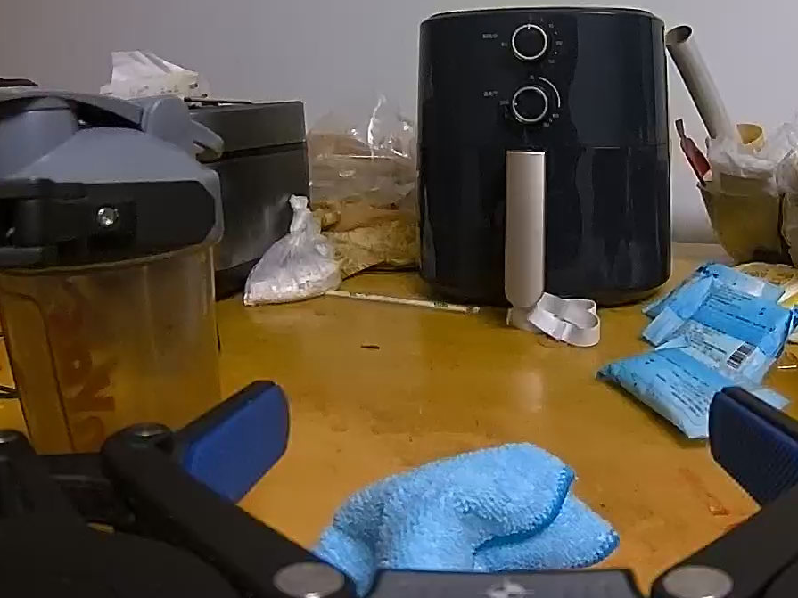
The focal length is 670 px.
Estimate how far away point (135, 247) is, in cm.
16.8
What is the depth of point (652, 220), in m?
0.65
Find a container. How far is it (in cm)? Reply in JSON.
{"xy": [111, 346], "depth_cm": 17.7}
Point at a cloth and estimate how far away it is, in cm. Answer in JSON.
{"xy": [488, 511], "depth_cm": 20.9}
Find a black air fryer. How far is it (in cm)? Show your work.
Pixel: (567, 85)
Opposite edges: (544, 8), (544, 290)
Size in pixels = 290 − 8 = 282 px
True size ≈ 26.2 cm
Distance from the camera = focal length × true size / size in pixels = 670 × 26.2 / 282 = 62.2 cm
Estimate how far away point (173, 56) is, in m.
1.15
